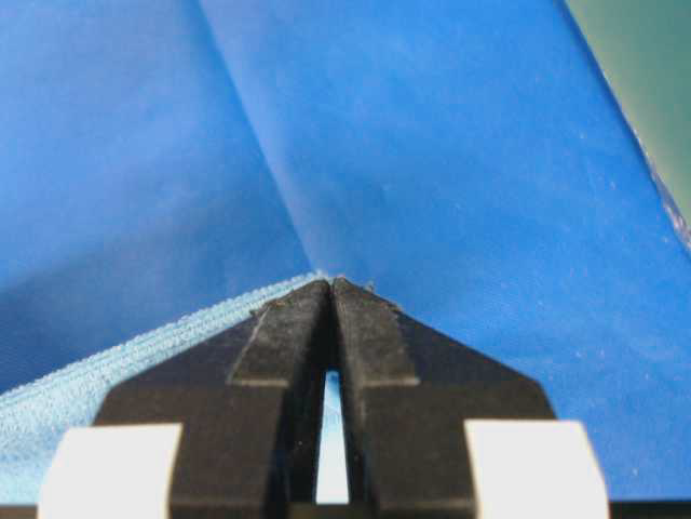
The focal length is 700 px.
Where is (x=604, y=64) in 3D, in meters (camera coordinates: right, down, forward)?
(0.113, -0.088, 0.302)

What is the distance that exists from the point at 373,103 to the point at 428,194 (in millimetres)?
45

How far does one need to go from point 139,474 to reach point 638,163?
26.6 centimetres

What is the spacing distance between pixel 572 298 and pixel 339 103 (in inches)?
4.74

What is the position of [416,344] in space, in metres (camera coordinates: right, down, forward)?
(0.011, 0.011, 0.105)

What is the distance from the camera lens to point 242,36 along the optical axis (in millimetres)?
289

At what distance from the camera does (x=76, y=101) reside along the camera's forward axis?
27.5 cm

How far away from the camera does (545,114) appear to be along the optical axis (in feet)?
0.960

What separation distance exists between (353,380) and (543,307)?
0.597ft

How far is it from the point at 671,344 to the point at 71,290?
224mm

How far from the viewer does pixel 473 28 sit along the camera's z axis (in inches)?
11.85

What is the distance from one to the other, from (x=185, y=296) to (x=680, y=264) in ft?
0.633

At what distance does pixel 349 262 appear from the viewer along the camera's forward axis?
26.6 centimetres

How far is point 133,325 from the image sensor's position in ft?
0.824

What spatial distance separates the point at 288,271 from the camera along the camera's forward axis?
26.3cm

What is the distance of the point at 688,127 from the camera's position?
297 millimetres

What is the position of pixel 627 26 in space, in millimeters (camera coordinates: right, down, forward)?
(126, -107, 309)

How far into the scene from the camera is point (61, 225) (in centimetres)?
26.0
